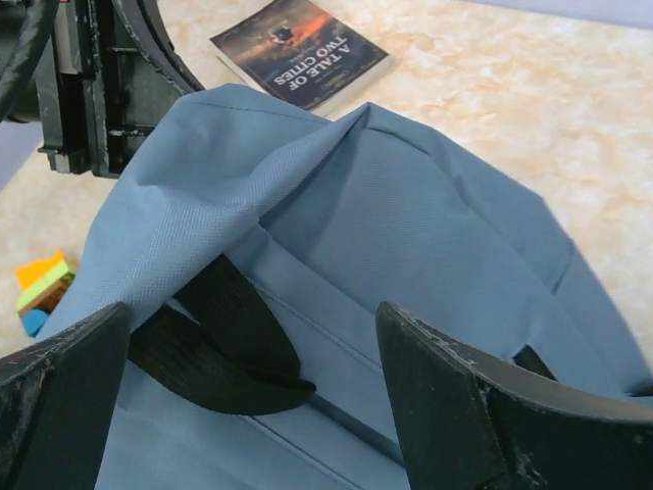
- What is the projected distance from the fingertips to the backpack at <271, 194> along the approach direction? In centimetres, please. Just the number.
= 4.4
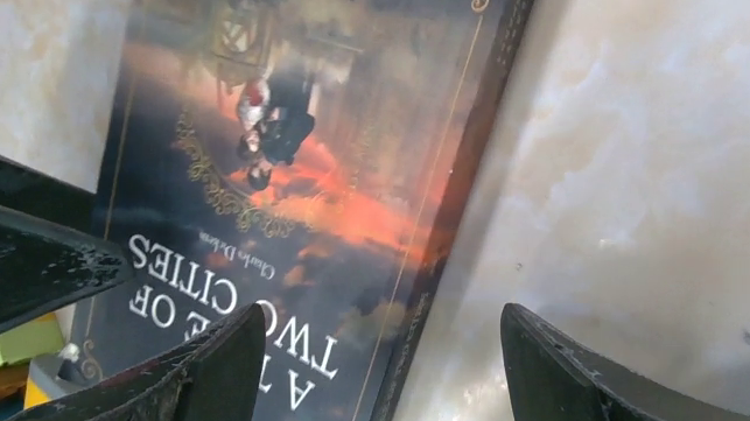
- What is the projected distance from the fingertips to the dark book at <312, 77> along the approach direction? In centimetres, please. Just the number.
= 6.7
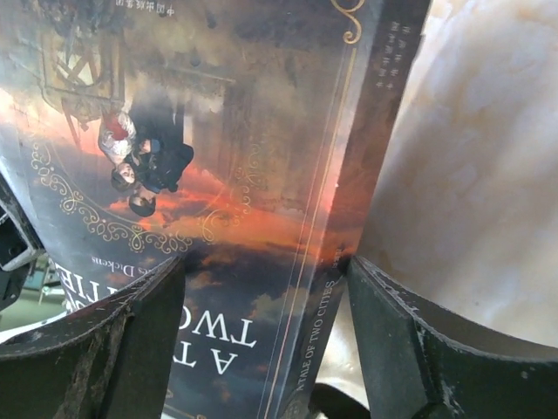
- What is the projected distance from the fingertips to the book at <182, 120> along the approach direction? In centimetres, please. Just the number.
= 2.4
